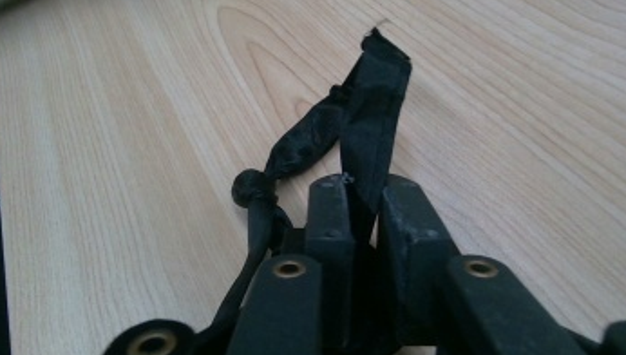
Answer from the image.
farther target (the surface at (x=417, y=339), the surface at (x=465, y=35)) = The surface at (x=465, y=35)
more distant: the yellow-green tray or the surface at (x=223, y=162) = No yellow-green tray in this image
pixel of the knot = (x=250, y=187)
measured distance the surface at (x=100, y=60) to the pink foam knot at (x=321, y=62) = No pink foam knot visible
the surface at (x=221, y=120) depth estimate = 6.6 in
